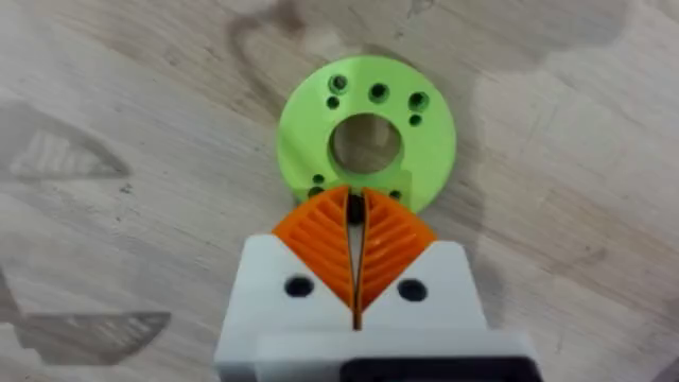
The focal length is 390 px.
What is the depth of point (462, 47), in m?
0.193
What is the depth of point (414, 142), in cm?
18.9
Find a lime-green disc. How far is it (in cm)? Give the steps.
Position in the image: (364, 84)
Opposite edges: (280, 122), (455, 140)
Size in the image = √((455 - 280)² + (140 - 122)²) = 176 px
Real size ≈ 8.7 cm
Depth = focal length · real size / size in the image = 390 · 8.7 / 176 = 19.3 cm
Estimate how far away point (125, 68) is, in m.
0.201
